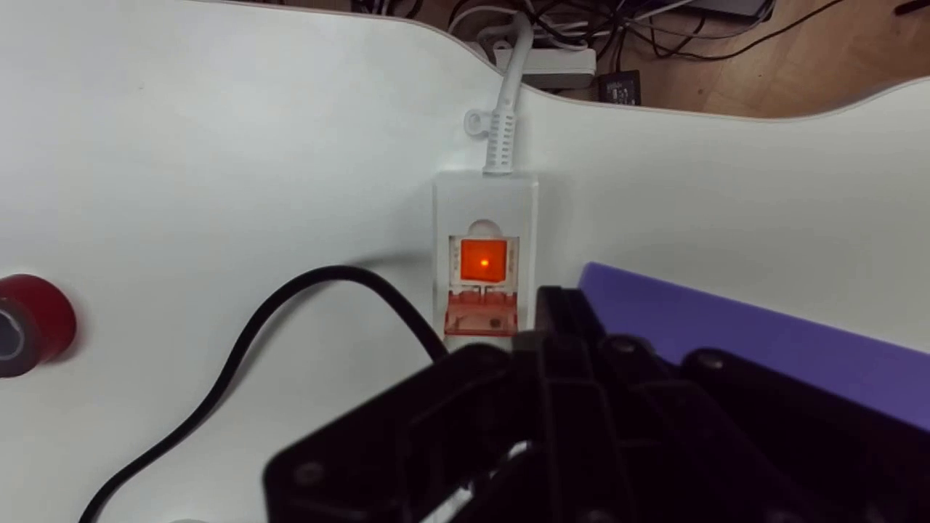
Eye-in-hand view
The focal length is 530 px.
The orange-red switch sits twenty-five centimetres from the camera.
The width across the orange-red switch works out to two centimetres.
